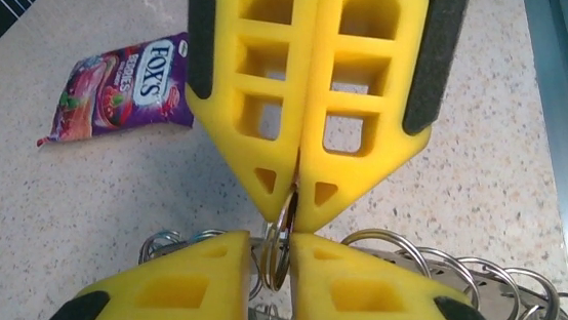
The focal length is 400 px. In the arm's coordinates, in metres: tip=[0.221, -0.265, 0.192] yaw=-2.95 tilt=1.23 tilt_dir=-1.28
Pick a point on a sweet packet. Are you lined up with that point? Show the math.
Sweet packet: at (122, 90)
Spot straight below the gripper: below the image
Error right in the image ≈ -0.194 m
Error up in the image ≈ 0.240 m
Image right, in the arm's axes = (cos(yaw), sin(yaw)) = (cos(-2.95), sin(-2.95)) = (-0.982, -0.190)
Image up, in the arm's axes = (-sin(yaw), cos(yaw)) = (0.190, -0.982)
Move = error right × image right + error up × image up = -0.194 × (-0.982, -0.190) + 0.240 × (0.190, -0.982) = (0.236, -0.199) m
Target = tip + move = (0.221, -0.265) + (0.236, -0.199) = (0.457, -0.464) m
Distance to move = √(0.236² + (-0.199)²) = 0.309 m
Lined up (within 0.02 m)? 0.309 ≥ 0.02, so no
